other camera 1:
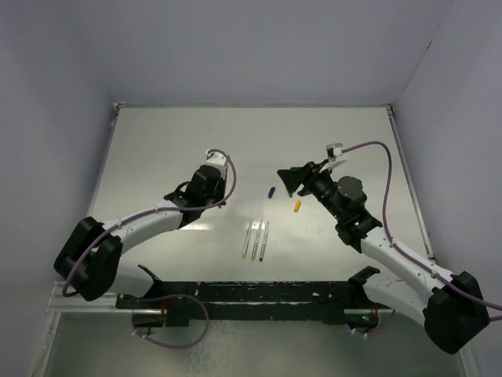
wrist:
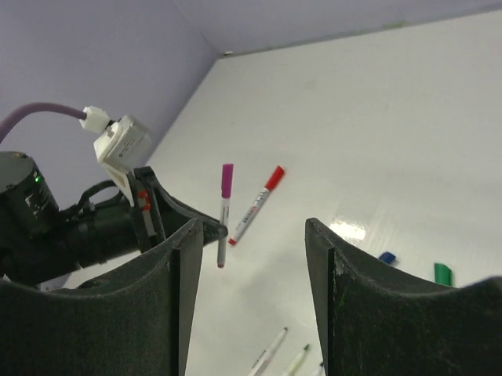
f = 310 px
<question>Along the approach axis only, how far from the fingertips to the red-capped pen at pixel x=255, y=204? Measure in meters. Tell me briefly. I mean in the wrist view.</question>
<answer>0.198 metres more.</answer>
